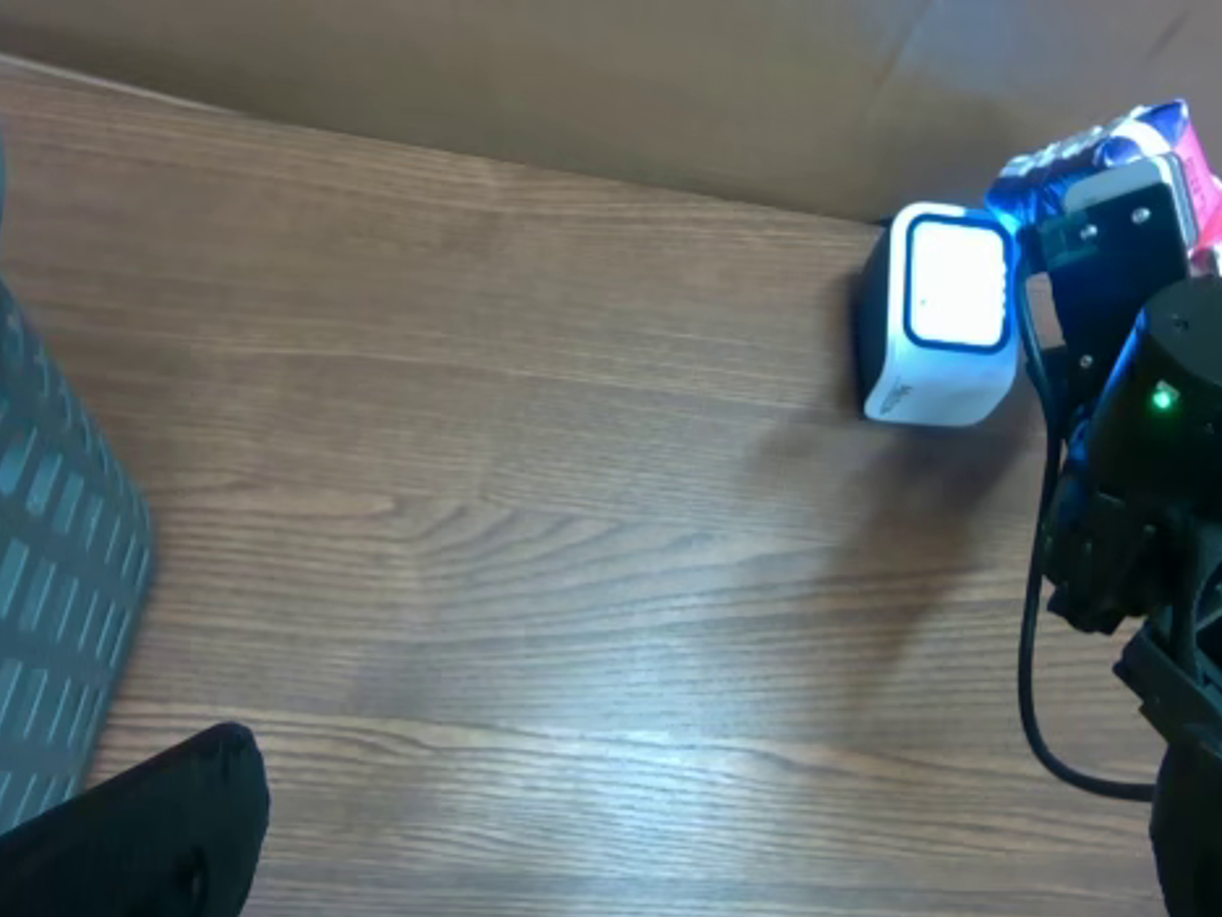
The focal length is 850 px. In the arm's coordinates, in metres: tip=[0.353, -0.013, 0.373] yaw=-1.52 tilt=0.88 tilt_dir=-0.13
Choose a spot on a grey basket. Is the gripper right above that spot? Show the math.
Grey basket: pixel (3, 523)
Going straight down, the gripper lands at: (529, 819)
Gap right in the picture ≈ -0.193 m
Gap up in the picture ≈ 0.088 m
Picture right, in the arm's axes = (cos(yaw), sin(yaw)) = (cos(-1.52), sin(-1.52)) = (0.051, -0.999)
Picture up, in the arm's axes = (-sin(yaw), cos(yaw)) = (0.999, 0.051)
Move = gap right * picture right + gap up * picture up = -0.193 * (0.051, -0.999) + 0.088 * (0.999, 0.051) = (0.078, 0.197) m
Target = tip + move = (0.353, -0.013) + (0.078, 0.197) = (0.431, 0.184) m
Distance to move = sqrt(0.078^2 + 0.197^2) = 0.212 m
Lined up (within 0.02 m)? 0.212 >= 0.02, so no
